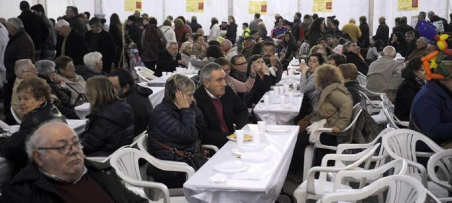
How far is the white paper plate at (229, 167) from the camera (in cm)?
354.3
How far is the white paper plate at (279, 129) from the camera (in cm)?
477.7
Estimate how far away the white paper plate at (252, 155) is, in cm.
385.2
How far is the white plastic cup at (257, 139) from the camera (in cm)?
409.0
